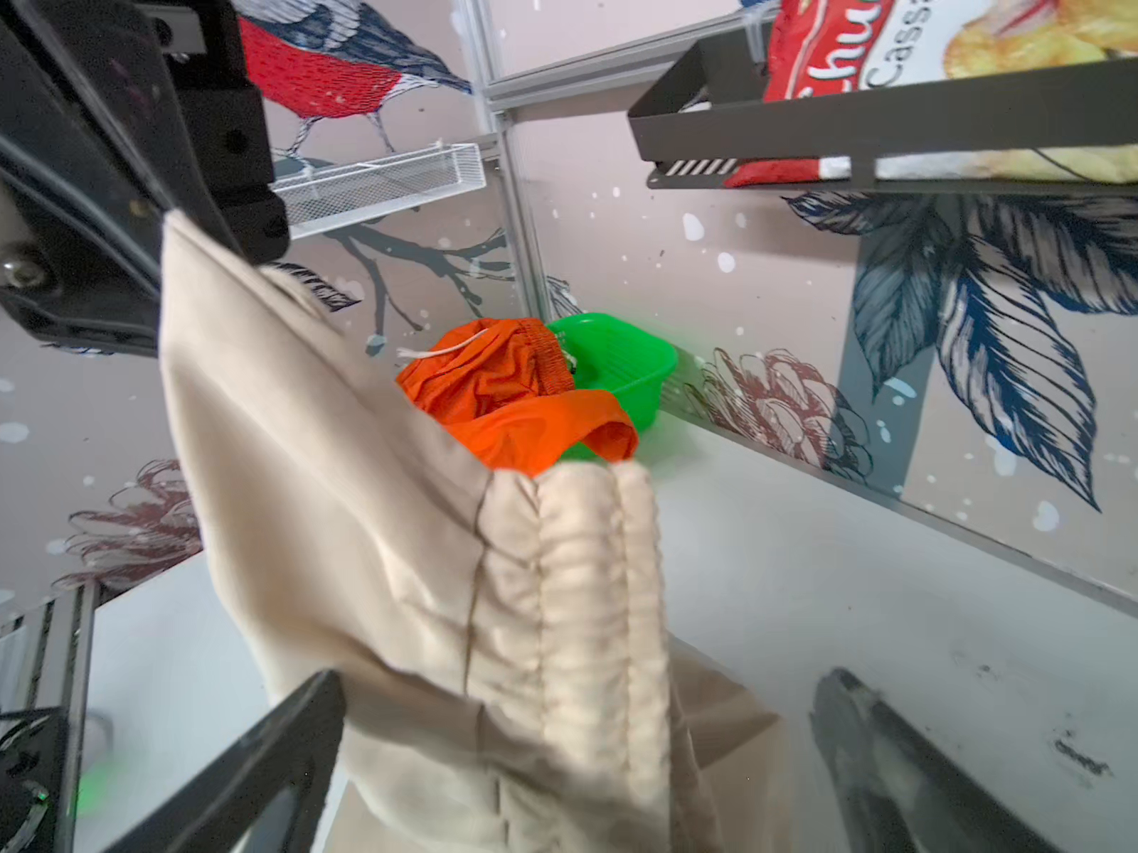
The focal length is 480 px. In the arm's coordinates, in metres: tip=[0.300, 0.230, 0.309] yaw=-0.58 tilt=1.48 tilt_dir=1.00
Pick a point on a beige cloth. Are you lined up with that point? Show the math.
Beige cloth: at (467, 584)
Where the gripper would land if lowered straight down: (577, 695)
Gap right in the image ≈ -0.020 m
Gap up in the image ≈ 0.011 m
Image right, in the arm's axes = (cos(yaw), sin(yaw)) = (cos(-0.58), sin(-0.58)) = (0.836, -0.548)
Image up, in the arm's axes = (-sin(yaw), cos(yaw)) = (0.548, 0.836)
Move = gap right × image right + gap up × image up = -0.020 × (0.836, -0.548) + 0.011 × (0.548, 0.836) = (-0.011, 0.020) m
New position = tip + move = (0.300, 0.230) + (-0.011, 0.020) = (0.289, 0.250) m
Distance to move = √((-0.011)² + 0.020²) = 0.023 m
Lined up (within 0.02 m)? 0.023 ≥ 0.02, so no
